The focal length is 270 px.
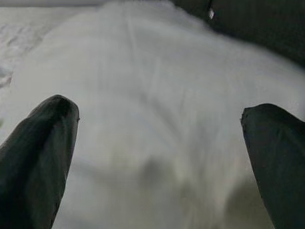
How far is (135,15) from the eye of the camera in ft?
1.338

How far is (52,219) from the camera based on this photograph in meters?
0.080

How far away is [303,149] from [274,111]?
0.069ft

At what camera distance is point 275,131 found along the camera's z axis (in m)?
0.083

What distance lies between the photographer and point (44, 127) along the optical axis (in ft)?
0.241

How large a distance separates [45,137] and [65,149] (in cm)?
1.5

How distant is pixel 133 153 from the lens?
15.8 cm

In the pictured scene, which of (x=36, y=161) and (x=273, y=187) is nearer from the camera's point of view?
(x=36, y=161)

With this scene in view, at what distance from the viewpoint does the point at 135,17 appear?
1.312 feet

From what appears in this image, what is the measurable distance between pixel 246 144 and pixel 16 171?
0.260ft

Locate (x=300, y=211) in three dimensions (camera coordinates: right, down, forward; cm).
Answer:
(3.8, 2.5, 7.3)

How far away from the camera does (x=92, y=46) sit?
30.5 centimetres

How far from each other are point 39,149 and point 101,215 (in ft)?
0.294

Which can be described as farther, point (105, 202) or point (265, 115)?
point (105, 202)

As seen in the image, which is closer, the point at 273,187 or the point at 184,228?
the point at 273,187

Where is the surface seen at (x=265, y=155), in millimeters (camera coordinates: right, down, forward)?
(36, 13, 89)

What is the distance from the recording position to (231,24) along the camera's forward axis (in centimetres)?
38.2
